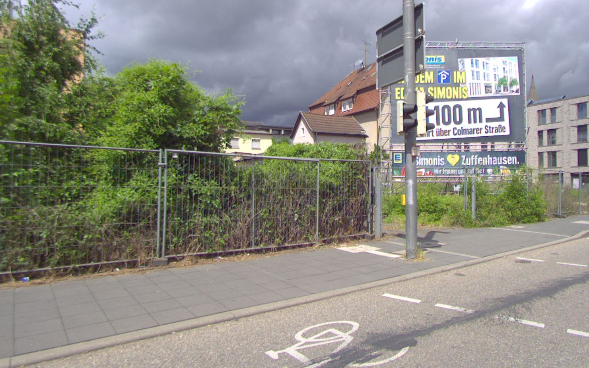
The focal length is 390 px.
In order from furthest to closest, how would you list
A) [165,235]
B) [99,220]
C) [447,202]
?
[447,202] → [165,235] → [99,220]

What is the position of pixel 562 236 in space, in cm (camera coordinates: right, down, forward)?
(739, 139, 1061)

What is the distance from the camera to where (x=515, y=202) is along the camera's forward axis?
46.7 ft

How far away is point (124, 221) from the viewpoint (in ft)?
23.0

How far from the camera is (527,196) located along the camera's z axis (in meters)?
14.5

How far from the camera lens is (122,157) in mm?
7757

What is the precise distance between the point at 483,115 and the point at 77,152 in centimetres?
1560

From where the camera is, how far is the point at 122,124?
7.89m

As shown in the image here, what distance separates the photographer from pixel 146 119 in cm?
743

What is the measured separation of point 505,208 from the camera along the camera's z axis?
13.5 meters

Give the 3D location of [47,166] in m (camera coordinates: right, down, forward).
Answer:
(-5.03, -0.34, 8.27)

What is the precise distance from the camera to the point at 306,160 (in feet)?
29.8

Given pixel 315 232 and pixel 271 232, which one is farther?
pixel 315 232

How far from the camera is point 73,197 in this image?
813 cm

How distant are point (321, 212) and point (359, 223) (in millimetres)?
1741

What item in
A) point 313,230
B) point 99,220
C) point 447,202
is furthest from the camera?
point 447,202

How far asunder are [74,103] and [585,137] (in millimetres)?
67542

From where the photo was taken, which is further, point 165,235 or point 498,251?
point 498,251

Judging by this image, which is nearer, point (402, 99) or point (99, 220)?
point (99, 220)

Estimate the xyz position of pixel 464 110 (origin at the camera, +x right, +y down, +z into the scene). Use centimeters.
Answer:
(740, -307, 1688)

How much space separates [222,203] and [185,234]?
969 millimetres

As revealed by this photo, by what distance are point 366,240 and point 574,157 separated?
2467 inches

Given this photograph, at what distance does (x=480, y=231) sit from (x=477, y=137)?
22.9 feet
